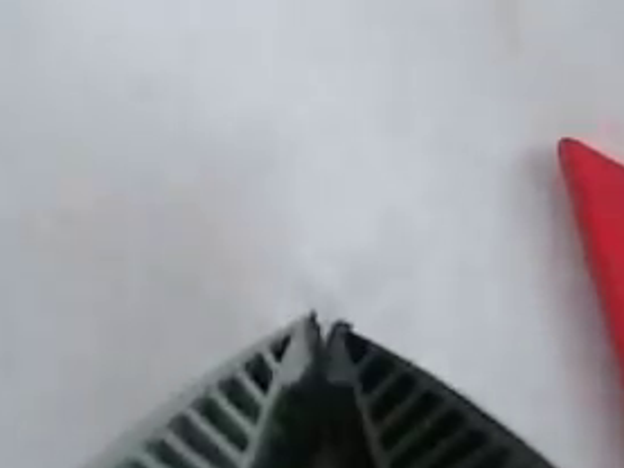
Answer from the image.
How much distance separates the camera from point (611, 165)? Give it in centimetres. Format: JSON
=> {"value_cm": 14.1}
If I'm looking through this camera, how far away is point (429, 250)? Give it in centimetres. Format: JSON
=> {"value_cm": 15.0}
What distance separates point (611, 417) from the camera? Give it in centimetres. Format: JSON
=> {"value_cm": 14.9}
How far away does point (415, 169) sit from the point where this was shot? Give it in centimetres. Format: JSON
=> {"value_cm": 15.1}
